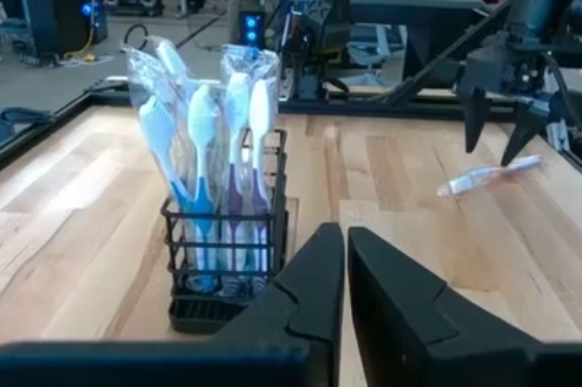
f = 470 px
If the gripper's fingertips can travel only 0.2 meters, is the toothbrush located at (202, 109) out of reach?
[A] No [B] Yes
A

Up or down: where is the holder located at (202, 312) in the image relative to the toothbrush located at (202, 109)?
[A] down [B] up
A

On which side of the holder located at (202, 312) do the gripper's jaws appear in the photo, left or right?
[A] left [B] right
B

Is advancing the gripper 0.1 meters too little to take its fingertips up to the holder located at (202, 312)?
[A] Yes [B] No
A

